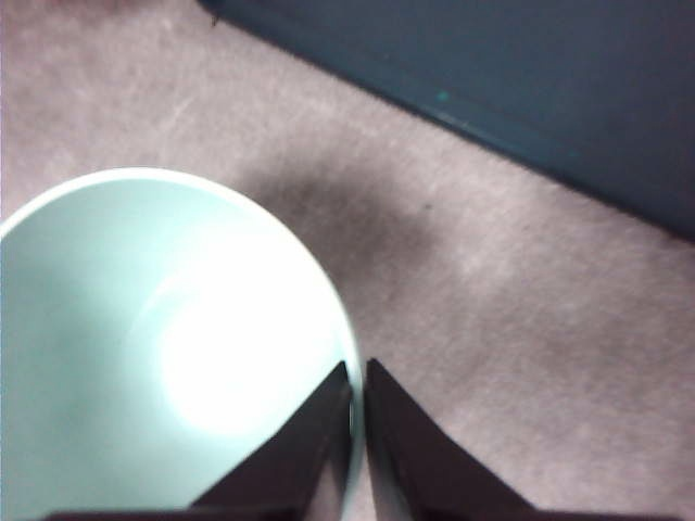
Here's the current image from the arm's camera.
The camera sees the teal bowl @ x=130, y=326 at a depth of 167 millimetres.
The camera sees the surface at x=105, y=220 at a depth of 138 millimetres.
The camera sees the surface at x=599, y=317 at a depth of 162 millimetres.
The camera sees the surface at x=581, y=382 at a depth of 161 millimetres.
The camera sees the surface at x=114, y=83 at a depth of 209 millimetres.
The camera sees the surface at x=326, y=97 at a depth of 190 millimetres.
